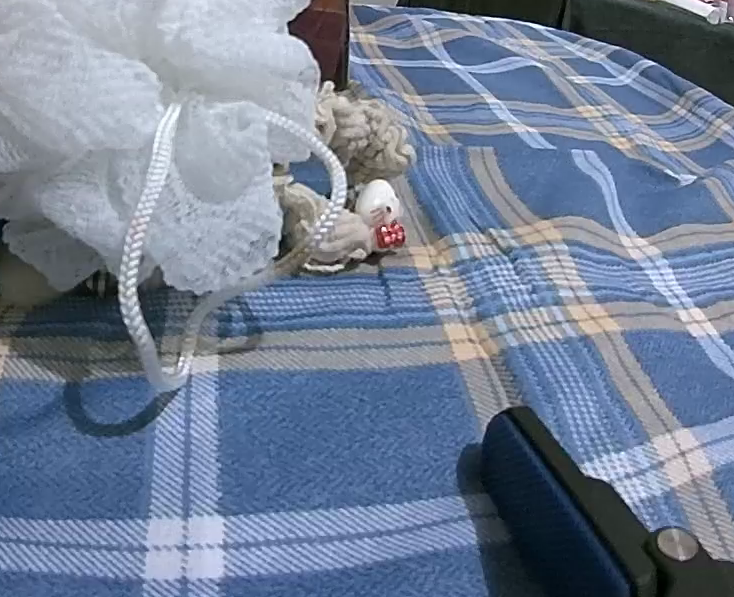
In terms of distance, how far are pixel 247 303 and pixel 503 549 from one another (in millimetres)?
83

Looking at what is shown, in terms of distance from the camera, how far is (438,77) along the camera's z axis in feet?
1.108

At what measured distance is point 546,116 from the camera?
1.037 feet

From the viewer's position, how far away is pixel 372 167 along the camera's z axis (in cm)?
17.9

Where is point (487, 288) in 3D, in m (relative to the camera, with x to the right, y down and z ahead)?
(0.033, -0.002, 0.165)

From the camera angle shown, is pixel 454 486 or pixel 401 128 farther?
pixel 401 128

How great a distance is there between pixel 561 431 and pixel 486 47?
1.087ft

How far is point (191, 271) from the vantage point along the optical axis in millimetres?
110

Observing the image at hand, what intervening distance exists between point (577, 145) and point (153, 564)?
264 millimetres

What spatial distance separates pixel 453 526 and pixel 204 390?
0.185ft

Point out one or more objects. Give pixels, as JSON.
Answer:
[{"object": "fluffy white mesh bath pouf", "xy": [127, 114]}]

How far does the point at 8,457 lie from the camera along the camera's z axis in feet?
0.317

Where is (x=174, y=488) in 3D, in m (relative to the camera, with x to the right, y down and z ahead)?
(-0.032, 0.034, 0.101)

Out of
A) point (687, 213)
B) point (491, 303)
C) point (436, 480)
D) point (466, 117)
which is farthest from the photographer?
point (466, 117)

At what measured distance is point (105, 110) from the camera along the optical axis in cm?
9.9

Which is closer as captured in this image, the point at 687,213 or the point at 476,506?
the point at 476,506

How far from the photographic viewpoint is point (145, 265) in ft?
0.354

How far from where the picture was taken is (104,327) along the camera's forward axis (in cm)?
13.1
